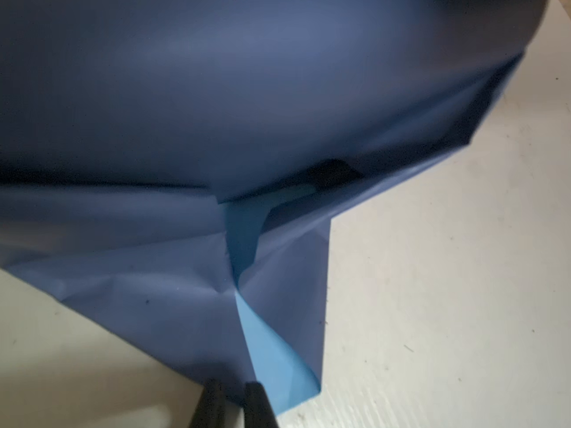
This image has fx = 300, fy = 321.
Question: Please tell me the depth of point (527,37) as seen from the camera. Answer in centimetres. Return JSON.
Answer: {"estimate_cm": 8.0}

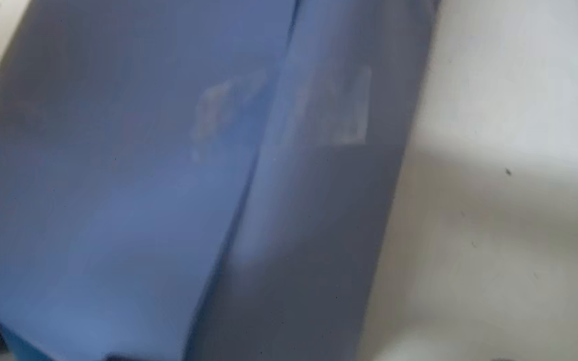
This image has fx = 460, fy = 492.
Question: Please tell me the depth of point (203,176) as seen from the camera. Answer in centimetres. Return JSON.
Answer: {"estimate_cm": 10.8}

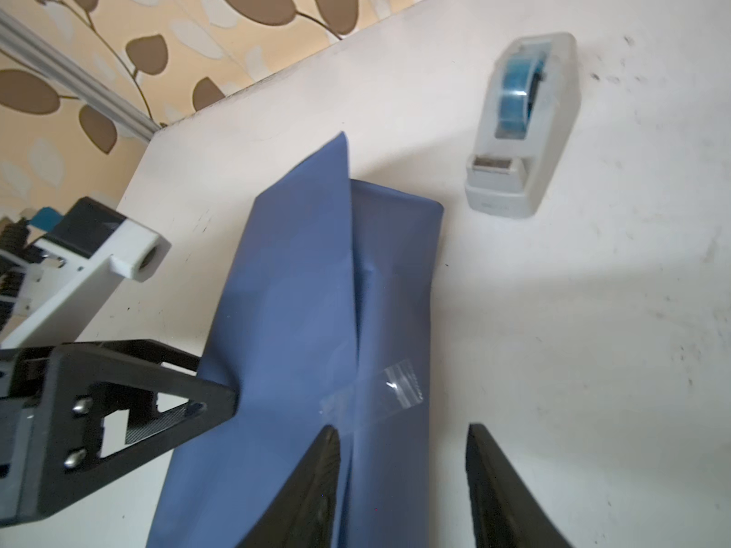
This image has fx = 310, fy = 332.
Question: Please tell me the depth of the grey-white tape dispenser located at (519,128) as seen from the camera. Answer in centimetres. Return JSON.
Answer: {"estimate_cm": 19.9}

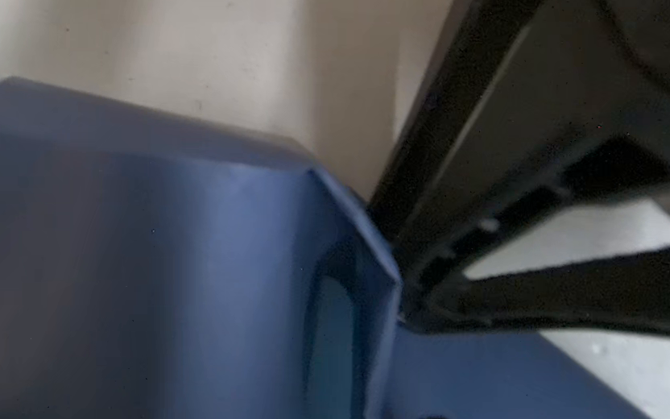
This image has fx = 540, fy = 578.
Question: Please tell me the depth of point (486,316) as seen from the camera. Answer in centimetres. Return JSON.
Answer: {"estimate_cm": 13.6}

